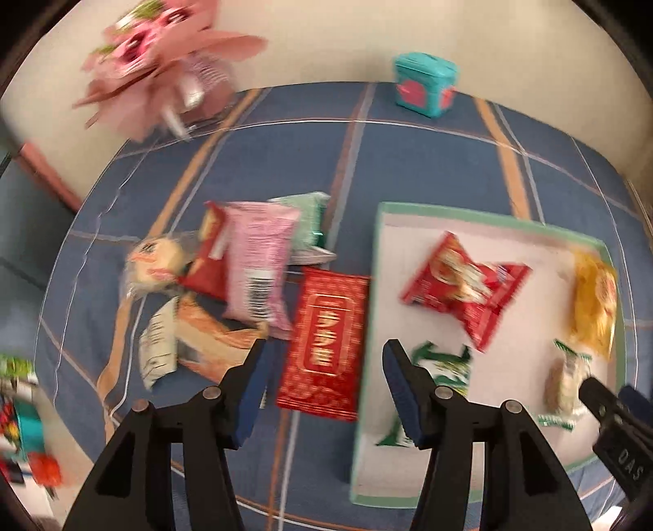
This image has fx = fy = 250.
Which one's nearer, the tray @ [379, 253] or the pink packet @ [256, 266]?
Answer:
pink packet
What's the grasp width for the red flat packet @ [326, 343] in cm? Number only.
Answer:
5.4
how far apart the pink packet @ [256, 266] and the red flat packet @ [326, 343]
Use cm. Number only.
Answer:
7.4
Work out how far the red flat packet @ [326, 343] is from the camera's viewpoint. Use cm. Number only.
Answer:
17.9
